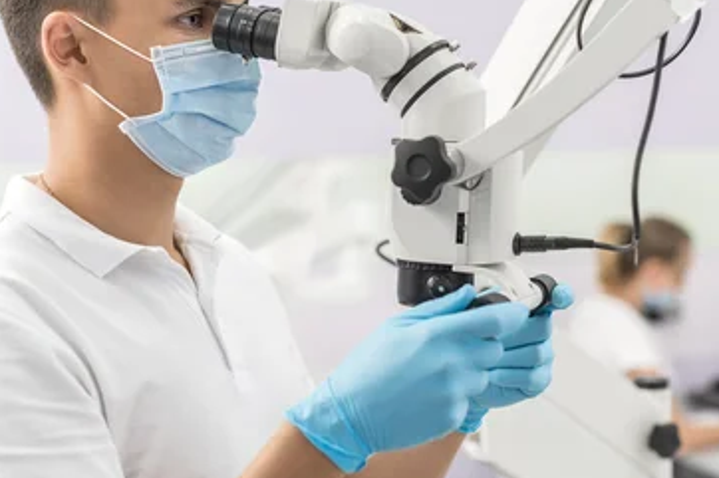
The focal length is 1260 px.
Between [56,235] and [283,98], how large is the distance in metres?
1.86

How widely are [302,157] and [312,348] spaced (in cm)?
46

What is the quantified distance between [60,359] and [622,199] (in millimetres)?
2372

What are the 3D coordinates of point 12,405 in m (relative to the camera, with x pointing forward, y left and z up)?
(1.02, 0.27, -0.13)

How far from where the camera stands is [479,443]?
1.32 metres

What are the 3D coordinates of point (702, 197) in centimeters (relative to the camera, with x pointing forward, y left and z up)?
(337, -93, 11)

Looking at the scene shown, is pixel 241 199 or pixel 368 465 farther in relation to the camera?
pixel 241 199

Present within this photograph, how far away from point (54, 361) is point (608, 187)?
2377mm

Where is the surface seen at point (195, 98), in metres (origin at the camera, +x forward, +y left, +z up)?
(1.18, 0.15, 0.13)

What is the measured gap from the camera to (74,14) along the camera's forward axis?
118 cm

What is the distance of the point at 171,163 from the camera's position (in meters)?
1.20

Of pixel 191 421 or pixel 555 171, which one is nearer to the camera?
pixel 191 421

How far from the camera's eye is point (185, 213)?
4.55ft

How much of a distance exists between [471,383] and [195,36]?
0.41 meters

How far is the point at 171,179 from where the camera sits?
4.06ft

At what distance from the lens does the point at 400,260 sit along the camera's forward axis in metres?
1.06

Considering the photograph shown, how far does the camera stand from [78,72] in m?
1.19

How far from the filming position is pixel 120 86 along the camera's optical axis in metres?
1.18

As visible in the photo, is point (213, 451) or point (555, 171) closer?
point (213, 451)

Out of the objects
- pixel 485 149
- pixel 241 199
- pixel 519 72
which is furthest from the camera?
pixel 241 199

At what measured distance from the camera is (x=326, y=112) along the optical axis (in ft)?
9.88

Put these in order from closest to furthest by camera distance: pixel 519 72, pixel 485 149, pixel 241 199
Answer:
pixel 485 149, pixel 519 72, pixel 241 199

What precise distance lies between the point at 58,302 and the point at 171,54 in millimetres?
245
